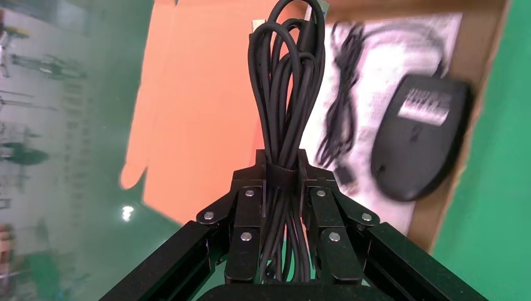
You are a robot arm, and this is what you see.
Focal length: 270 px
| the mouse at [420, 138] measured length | 10 centimeters |
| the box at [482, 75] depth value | 20 centimeters |
